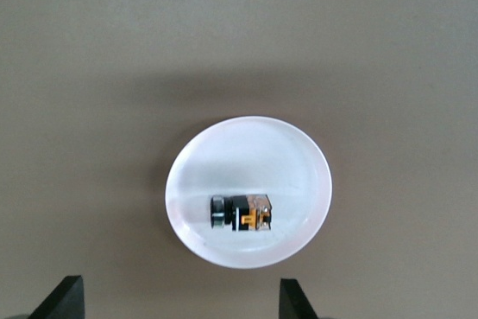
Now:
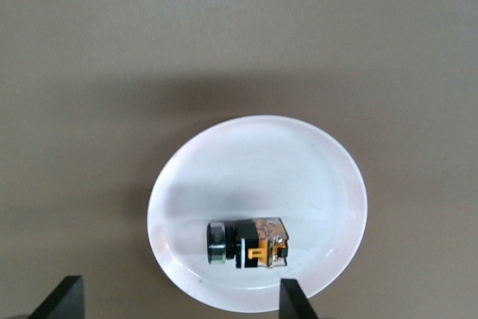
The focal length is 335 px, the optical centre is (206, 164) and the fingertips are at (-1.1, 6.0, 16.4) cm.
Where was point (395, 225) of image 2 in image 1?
[356, 201]
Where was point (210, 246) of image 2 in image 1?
[213, 215]
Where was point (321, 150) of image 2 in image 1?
[298, 143]
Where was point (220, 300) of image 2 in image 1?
[220, 258]
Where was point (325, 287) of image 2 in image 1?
[300, 249]
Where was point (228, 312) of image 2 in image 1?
[227, 268]
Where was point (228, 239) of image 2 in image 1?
[226, 209]
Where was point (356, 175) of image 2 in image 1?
[324, 162]
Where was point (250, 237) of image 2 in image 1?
[243, 207]
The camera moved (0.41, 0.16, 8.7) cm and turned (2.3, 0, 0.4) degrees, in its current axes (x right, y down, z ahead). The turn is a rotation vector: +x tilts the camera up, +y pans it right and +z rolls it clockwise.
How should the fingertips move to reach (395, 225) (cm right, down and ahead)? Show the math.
In image 1: (356, 201)
Lens distortion: small
With the camera's turn undone = (356, 201) rotated by (-2.3, 0, -0.4) degrees = (357, 214)
Disparity in x = 357 − 395 = -38 px
Pixels from centre = 357 − 206 = 151 px
Depth = (focal length × move right − pixels from centre × move ahead) ÷ disparity = (335 × 0.41 − 151 × 8.7) ÷ (-38) = (137.35 − 1313.7) ÷ (-38) = -1176.35 ÷ (-38) = 31.0 cm
Right of the camera ≈ 17.7 cm
Down from the camera ≈ 5.6 cm
From the fingertips = (right, down, depth) − fingertips = (17.7, 5.6, 31.0) − (-1.1, 6.0, 16.4) = (18.8, -0.4, 14.6) cm
Between the fingers? no
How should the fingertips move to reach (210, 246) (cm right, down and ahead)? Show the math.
In image 1: (213, 215)
Lens distortion: small, but the point shifts too little to triangulate reliably
Estimated depth ≈ 27.3 cm
Right of the camera = (x − centre x) × depth ÷ focal length = (210 − 206) × 27.3 ÷ 335 = 0.3 cm
Down from the camera = (y − centre y) × depth ÷ focal length = (246 − 164) × 27.3 ÷ 335 = 6.7 cm
From the fingertips = (right, down, depth) − fingertips = (0.3, 6.7, 27.3) − (-1.1, 6.0, 16.4) = (1.4, 0.7, 10.9) cm
Between the fingers? no
